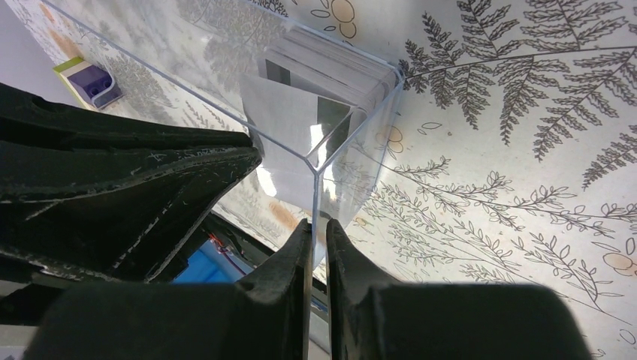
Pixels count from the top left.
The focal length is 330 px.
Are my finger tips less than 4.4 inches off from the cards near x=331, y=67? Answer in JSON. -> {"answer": true}
